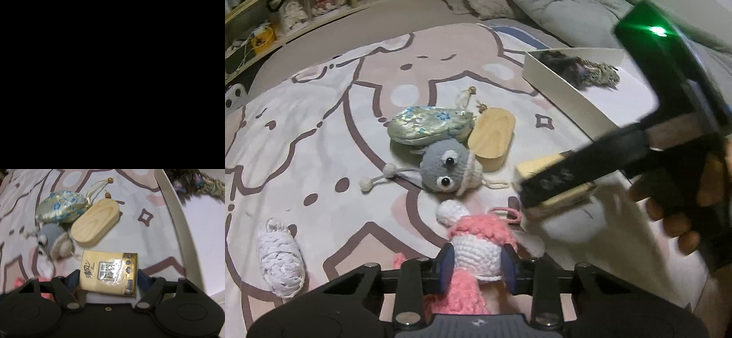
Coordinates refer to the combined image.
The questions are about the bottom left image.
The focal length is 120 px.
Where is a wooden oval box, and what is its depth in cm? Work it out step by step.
Position in the image: (95, 223)
Opposite edges: (86, 210), (106, 233)
Apparent span = sqrt((106 - 86)^2 + (233 - 210)^2) = 30 px
Physical span ≈ 4.9 cm
Distance from the camera = focal length * physical span / apparent span = 120 * 4.9 / 30 = 19.6 cm
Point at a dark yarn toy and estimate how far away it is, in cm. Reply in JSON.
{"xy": [191, 177], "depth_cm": 16.0}
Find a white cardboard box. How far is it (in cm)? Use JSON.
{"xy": [177, 214], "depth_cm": 15.2}
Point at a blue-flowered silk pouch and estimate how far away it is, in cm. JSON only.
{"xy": [61, 208], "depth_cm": 16.7}
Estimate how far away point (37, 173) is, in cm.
31.6
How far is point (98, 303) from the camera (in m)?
0.150
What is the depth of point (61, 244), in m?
0.162
